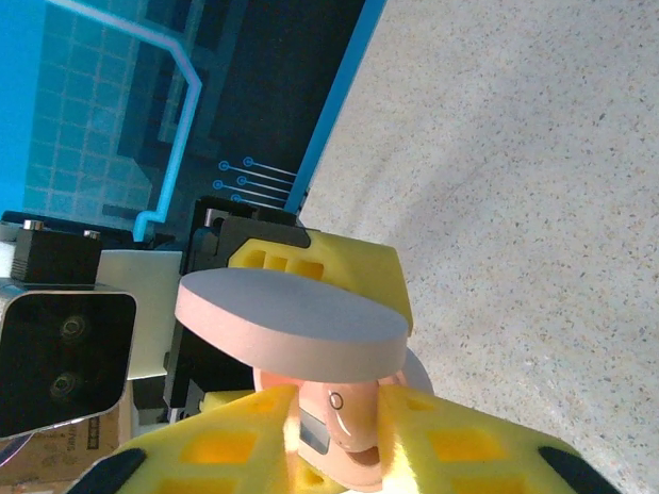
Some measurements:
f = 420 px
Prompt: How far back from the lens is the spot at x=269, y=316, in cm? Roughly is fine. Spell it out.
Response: eight centimetres

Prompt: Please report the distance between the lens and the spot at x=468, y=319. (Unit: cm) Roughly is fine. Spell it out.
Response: forty centimetres

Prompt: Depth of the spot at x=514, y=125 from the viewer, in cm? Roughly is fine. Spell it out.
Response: thirty-nine centimetres

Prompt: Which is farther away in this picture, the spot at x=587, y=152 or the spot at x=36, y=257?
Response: the spot at x=587, y=152

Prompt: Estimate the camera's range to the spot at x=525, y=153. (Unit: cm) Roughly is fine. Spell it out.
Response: thirty-eight centimetres

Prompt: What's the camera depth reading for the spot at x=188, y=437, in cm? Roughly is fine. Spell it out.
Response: seven centimetres

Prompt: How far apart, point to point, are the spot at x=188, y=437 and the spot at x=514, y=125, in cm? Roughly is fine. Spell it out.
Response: forty-one centimetres

